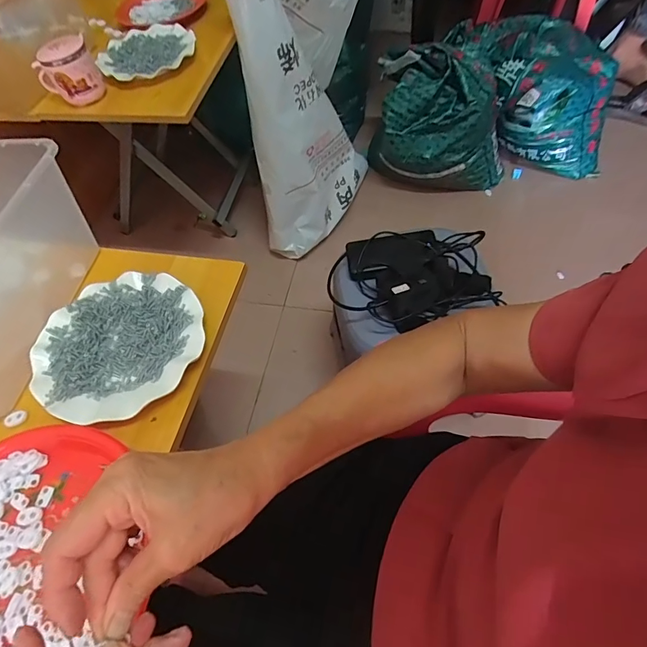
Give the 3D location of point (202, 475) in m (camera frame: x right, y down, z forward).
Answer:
(-0.069, 0.086, 0.243)

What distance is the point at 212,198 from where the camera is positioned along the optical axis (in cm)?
137.3

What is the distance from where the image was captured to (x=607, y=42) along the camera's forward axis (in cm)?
110.6

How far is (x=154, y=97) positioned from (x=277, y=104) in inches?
9.30

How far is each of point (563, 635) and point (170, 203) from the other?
1.20m

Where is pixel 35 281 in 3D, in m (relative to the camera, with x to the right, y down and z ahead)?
(-0.360, -0.053, 0.537)

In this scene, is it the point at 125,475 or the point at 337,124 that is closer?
the point at 125,475

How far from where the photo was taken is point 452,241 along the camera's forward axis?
734 mm

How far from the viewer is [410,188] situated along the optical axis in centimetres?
118.9

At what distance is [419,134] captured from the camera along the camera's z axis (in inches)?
40.84

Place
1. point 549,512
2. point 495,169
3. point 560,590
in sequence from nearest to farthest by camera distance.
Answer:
point 560,590
point 549,512
point 495,169

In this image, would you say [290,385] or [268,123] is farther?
[290,385]

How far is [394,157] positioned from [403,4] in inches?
29.20

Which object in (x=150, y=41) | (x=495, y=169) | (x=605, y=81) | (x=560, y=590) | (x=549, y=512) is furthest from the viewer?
(x=495, y=169)

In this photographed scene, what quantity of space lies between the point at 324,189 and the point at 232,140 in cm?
36.0

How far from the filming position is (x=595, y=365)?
0.25m

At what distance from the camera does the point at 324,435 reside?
11.51 inches

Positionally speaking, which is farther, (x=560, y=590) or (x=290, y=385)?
(x=290, y=385)

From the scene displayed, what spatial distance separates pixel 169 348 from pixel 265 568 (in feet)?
0.82

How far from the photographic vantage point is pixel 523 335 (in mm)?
321

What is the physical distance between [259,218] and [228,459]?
111.4 centimetres

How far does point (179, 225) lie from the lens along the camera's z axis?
1247mm

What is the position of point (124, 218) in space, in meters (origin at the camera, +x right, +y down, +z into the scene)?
(-0.559, -0.296, 1.203)
